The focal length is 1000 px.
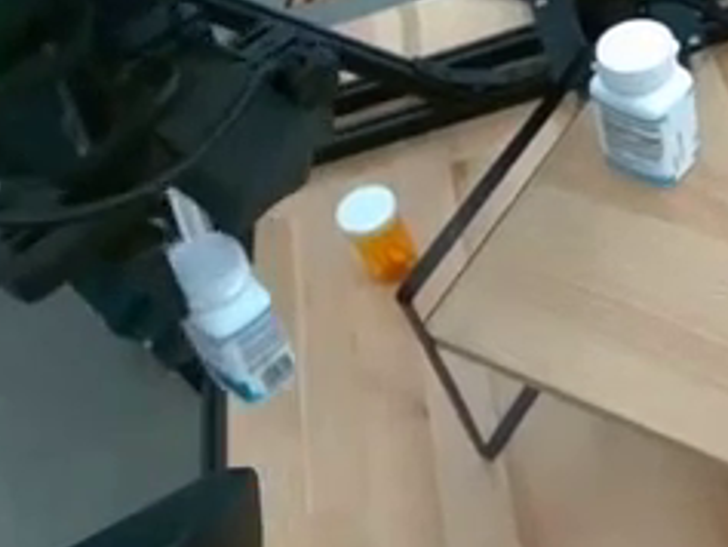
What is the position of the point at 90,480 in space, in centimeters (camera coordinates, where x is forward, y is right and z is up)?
(186.8, -49.1, -38.1)

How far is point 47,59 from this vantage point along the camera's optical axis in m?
0.363

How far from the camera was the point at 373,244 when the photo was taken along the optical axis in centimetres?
73.8

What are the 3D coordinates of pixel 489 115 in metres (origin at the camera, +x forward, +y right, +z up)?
(0.846, 0.109, 0.133)

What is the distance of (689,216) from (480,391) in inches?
8.40

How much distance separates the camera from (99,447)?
6.259 ft

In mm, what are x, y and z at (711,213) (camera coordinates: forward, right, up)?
(521, 188, 32)

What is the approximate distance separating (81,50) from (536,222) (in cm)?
27.5

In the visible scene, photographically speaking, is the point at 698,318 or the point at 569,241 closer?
the point at 698,318

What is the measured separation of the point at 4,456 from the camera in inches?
78.03

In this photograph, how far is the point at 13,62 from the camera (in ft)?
1.148

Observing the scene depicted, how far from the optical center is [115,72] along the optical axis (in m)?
0.387

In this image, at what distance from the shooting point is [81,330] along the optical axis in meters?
2.121

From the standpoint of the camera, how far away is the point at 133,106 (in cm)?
39.4

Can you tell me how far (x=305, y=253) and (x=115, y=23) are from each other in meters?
0.451

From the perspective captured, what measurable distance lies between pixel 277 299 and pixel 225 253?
1.059 ft

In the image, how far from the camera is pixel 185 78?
15.68 inches

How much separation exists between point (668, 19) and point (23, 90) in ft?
1.943

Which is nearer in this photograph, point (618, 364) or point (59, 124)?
point (59, 124)

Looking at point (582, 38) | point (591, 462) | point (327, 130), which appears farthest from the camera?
point (582, 38)

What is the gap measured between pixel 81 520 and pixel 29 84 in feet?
5.212

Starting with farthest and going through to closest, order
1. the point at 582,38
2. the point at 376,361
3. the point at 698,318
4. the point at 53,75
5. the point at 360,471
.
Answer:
the point at 582,38, the point at 376,361, the point at 360,471, the point at 698,318, the point at 53,75
